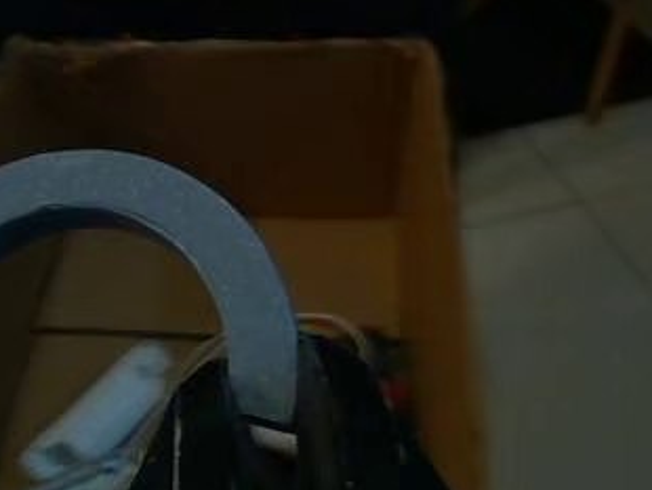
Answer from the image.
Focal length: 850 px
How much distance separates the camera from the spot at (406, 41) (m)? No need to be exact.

0.57 m

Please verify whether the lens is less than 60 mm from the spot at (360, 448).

nope

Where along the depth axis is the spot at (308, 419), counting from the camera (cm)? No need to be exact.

9 cm

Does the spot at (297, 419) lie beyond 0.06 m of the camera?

yep

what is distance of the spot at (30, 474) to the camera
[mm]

519 mm

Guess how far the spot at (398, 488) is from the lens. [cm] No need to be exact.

8 cm

